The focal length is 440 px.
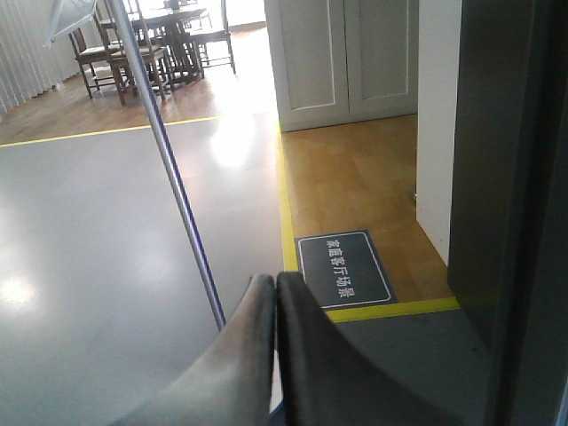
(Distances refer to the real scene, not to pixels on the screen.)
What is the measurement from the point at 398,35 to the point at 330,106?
1.920ft

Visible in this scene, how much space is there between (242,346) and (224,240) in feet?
6.03

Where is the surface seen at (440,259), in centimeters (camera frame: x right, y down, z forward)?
(60.2, 22.9, 155.9)

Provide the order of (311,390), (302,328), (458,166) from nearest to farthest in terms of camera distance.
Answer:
(311,390) → (302,328) → (458,166)

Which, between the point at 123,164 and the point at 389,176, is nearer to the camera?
the point at 389,176

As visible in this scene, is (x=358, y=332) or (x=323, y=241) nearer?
(x=358, y=332)

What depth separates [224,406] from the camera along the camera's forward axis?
0.06m

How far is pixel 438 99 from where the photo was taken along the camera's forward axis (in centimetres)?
139.5

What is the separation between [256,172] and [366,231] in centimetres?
86.6

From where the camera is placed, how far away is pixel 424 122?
5.080ft

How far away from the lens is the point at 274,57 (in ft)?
8.95

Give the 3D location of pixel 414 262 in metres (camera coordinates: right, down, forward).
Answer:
(0.515, 0.241, 1.573)

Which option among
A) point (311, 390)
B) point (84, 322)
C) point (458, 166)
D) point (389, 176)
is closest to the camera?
point (311, 390)

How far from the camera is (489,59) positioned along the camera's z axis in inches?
37.53

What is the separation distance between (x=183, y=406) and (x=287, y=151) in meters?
2.60

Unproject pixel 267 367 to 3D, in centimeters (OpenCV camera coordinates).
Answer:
(-0.1, 2.9, 7.3)

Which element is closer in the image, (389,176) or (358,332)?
(358,332)

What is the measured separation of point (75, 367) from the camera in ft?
4.62

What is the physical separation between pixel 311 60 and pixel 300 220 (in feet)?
4.12

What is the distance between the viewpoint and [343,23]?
2629mm

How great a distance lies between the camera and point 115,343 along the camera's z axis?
147.3cm

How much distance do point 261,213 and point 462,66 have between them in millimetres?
1164

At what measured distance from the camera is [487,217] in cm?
106.5
